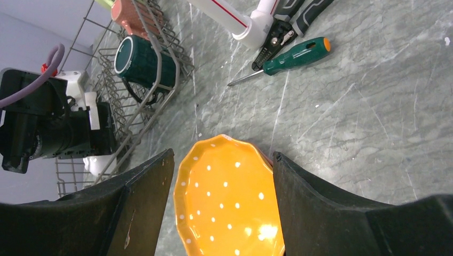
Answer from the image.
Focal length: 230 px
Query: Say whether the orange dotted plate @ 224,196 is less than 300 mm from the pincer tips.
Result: yes
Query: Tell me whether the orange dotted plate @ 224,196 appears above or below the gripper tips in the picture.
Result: below
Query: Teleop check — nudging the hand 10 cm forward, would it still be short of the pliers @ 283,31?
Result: yes
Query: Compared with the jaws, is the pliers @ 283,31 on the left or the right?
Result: right
